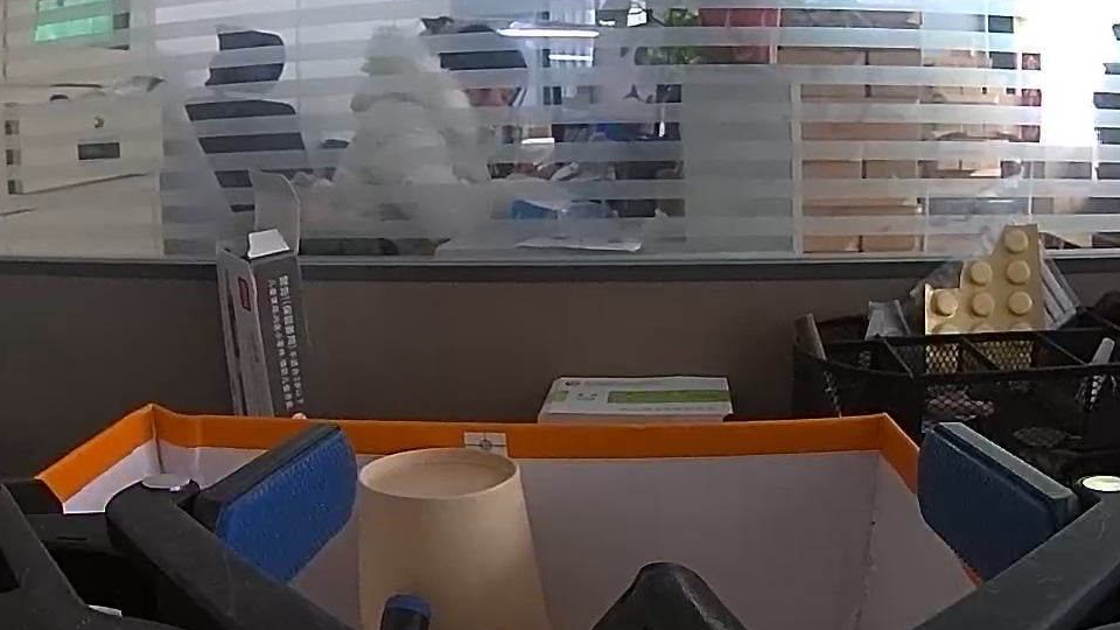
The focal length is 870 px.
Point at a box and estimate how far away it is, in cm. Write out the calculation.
Location: (666, 398)
Opposite edges: (546, 399), (729, 399)
Size in pixels = 729 - 546 = 183 px
Physical size ≈ 9.2 cm
Depth = focal length · physical size / size in pixels = 870 · 9.2 / 183 = 43.7 cm
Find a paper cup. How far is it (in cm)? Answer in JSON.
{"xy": [446, 536], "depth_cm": 24.4}
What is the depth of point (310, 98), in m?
0.460
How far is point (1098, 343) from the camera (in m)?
0.406
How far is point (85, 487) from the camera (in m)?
0.254
